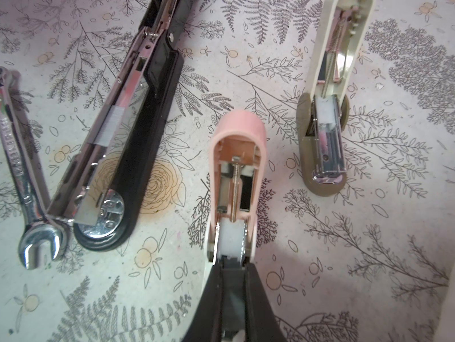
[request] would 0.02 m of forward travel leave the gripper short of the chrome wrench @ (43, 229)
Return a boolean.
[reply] True
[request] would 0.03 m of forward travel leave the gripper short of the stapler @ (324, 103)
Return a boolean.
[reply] True
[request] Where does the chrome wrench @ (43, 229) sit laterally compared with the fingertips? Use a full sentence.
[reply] The left/right displacement of the chrome wrench @ (43, 229) relative to the tool tip is 12 cm left.
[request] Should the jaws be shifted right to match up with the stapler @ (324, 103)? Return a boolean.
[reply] True
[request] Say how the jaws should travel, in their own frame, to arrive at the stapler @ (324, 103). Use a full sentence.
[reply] Using the gripper's own axes, the move from the fingertips to the stapler @ (324, 103) is 6 cm right, 6 cm up and 7 cm forward.
